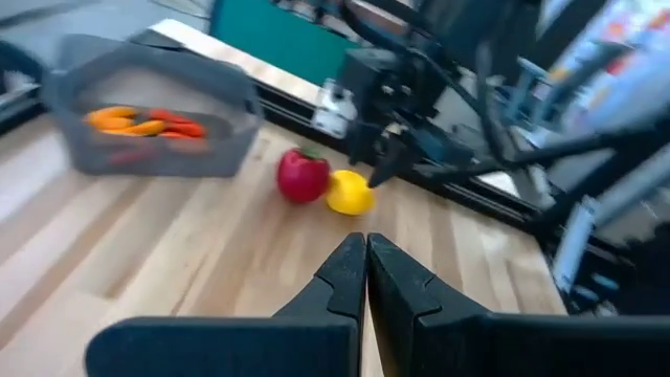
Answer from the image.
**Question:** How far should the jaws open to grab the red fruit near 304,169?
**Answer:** roughly 2.4 in

